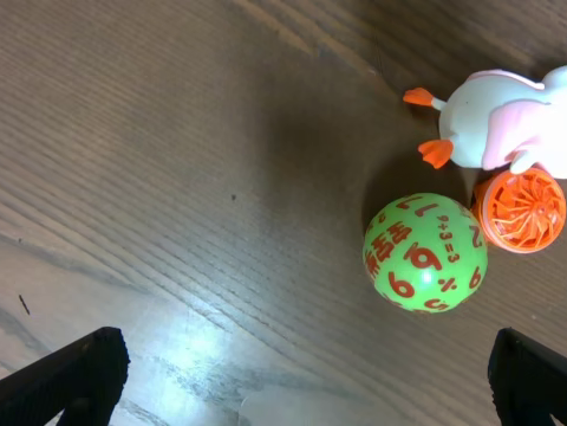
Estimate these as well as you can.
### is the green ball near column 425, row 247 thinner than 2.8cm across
no

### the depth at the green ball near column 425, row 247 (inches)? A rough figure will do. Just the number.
7

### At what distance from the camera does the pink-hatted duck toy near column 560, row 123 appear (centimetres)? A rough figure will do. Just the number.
21

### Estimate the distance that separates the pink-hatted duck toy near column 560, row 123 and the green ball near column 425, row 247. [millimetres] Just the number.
106

